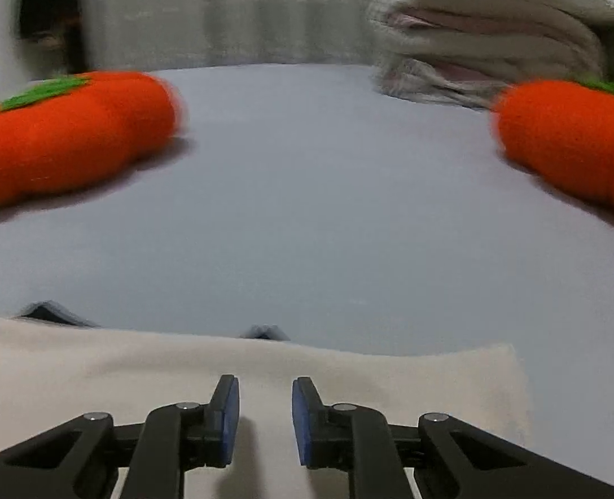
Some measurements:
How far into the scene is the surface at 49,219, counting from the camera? 14.6 in
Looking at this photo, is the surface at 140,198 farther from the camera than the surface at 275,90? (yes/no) No
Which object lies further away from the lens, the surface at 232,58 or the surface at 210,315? The surface at 232,58
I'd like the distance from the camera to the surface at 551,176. 16.4 in
